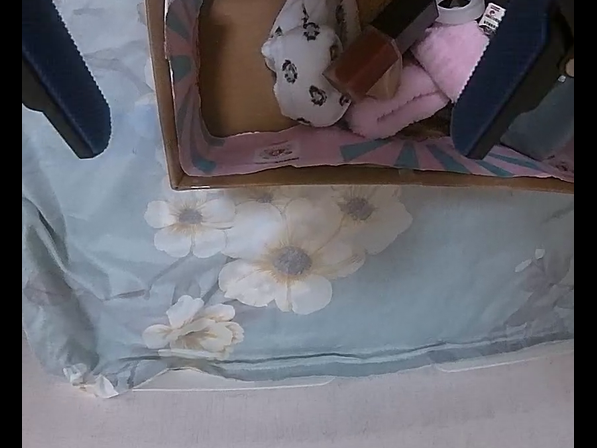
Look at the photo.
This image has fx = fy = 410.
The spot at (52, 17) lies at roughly seven centimetres from the camera.
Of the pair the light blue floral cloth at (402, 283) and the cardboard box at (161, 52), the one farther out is the light blue floral cloth.
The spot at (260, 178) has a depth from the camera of twenty-four centimetres.
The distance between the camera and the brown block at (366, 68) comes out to twenty-one centimetres.
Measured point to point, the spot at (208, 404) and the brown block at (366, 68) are thirty-four centimetres apart.
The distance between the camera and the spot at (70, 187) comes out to thirty-two centimetres.
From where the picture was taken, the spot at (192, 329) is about thirty-nine centimetres away.
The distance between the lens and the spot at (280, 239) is thirty-six centimetres.
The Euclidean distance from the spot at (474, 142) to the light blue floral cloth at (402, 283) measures thirty-one centimetres.
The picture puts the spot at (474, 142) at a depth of ten centimetres.
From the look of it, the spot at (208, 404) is thirty-seven centimetres from the camera.
